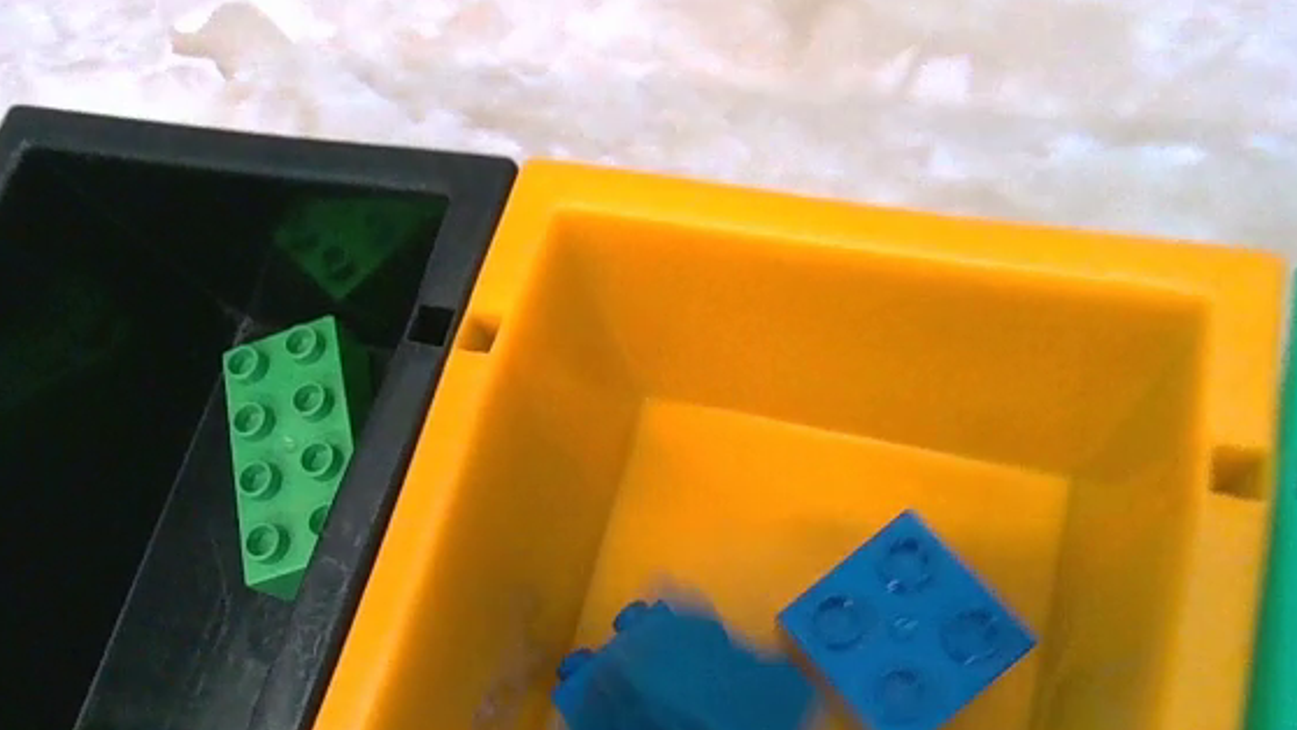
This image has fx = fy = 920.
**A horizontal scan of the image sees the square blue brick near (905,633) before the blurred blue brick near (684,717). At which edge, right or left, does the scan finish?**
Left.

**A mislabeled point sits on the square blue brick near (905,633) although it was supposed to mark the blurred blue brick near (684,717). Is the mistake an offset to the right or left?**
Right.

